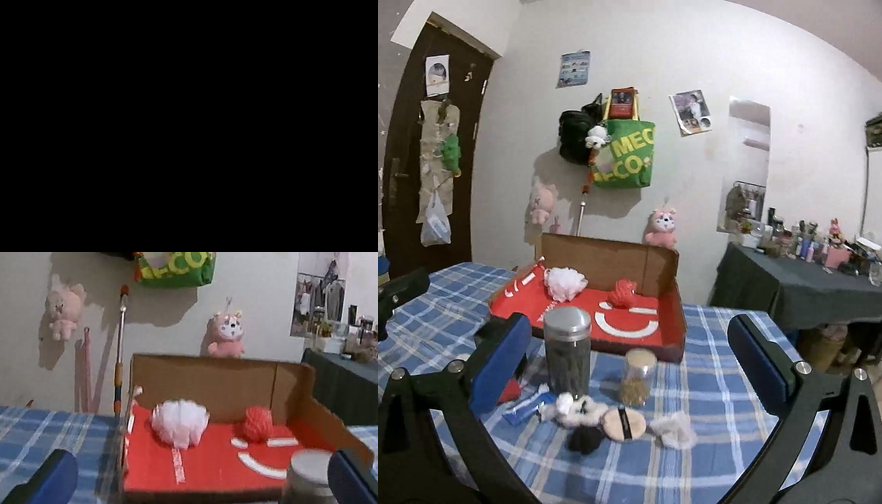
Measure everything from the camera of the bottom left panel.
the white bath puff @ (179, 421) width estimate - 93 millimeters
